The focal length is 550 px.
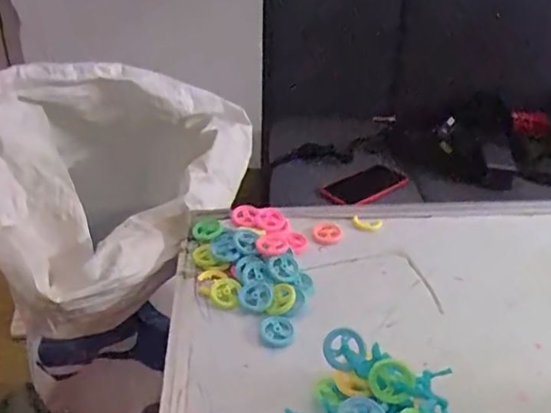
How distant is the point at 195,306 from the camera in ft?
1.552

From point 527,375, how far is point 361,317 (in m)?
0.131

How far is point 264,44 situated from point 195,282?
0.783 metres

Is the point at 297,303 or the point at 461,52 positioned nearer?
the point at 297,303

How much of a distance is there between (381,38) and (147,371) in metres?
0.716

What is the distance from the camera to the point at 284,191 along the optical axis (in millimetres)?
1082

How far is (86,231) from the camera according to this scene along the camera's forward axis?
60.3cm

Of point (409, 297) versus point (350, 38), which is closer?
point (409, 297)

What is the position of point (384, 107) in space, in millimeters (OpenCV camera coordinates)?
(218, -197, 1101)

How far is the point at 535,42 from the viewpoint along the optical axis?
1052mm

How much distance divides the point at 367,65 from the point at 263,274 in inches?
26.97

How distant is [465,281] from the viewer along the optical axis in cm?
50.6

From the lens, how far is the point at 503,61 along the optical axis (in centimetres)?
105.4

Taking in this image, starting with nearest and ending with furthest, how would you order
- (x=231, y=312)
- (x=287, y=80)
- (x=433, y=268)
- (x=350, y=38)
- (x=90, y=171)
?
(x=231, y=312) < (x=433, y=268) < (x=90, y=171) < (x=350, y=38) < (x=287, y=80)

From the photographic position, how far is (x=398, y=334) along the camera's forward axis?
1.498 ft

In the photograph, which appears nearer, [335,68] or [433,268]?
[433,268]

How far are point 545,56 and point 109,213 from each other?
0.882 meters

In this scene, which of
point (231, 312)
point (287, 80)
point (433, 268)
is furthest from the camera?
point (287, 80)

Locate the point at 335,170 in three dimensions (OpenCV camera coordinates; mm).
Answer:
(120, -72, 1103)

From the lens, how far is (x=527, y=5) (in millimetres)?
1003

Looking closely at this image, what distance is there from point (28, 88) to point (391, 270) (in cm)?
49.6

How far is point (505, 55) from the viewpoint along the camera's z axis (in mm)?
1060

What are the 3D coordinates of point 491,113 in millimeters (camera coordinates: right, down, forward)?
(410, -177, 1054)
